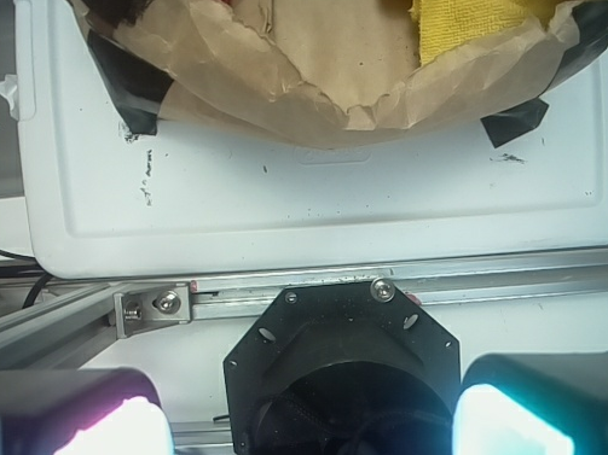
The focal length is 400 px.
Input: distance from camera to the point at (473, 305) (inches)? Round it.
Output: 11 inches
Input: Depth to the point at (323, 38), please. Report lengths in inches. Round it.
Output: 11 inches
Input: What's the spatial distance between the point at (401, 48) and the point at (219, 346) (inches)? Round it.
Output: 10 inches
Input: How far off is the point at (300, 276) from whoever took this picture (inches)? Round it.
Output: 11 inches
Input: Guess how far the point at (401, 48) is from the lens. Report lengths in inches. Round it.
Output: 11 inches
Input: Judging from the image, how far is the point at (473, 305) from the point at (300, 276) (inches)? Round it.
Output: 5 inches
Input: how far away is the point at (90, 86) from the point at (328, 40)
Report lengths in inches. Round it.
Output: 7 inches
